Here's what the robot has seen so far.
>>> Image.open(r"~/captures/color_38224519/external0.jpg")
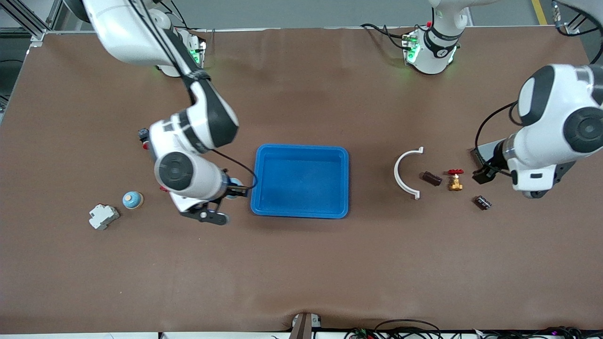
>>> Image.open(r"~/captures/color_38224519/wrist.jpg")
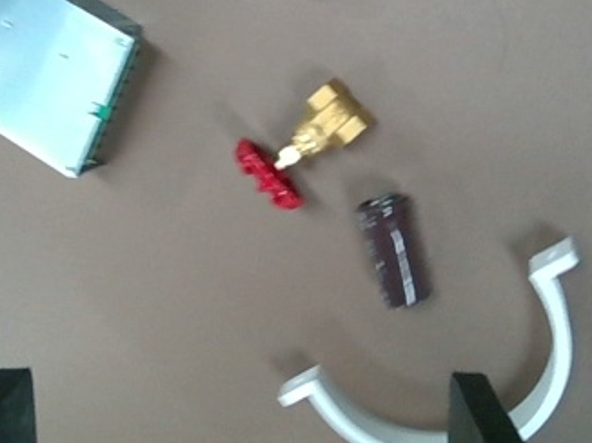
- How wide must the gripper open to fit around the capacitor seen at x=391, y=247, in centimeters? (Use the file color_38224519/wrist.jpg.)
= 2.8
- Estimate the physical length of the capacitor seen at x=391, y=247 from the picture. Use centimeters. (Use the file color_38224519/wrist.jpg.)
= 6.4
